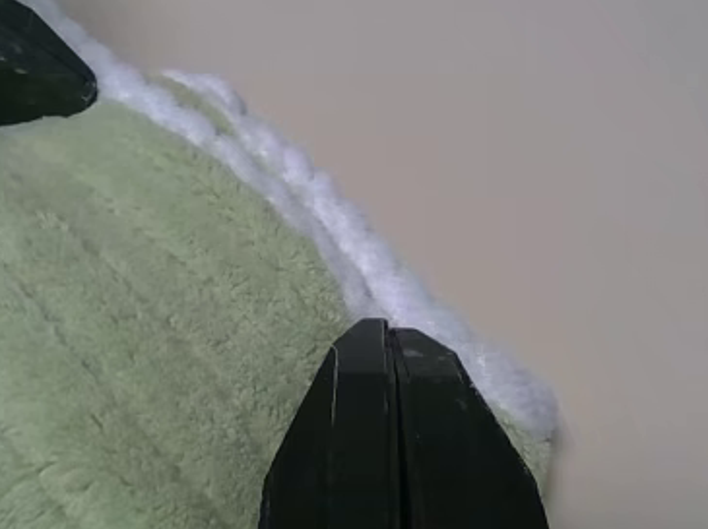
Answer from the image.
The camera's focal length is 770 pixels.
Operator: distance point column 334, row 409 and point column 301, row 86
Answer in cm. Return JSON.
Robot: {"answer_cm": 10.3}
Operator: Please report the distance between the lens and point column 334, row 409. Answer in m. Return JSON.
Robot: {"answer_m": 0.097}
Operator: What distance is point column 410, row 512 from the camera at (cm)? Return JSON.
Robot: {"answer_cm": 8.0}
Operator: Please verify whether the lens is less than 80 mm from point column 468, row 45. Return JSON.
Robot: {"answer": false}
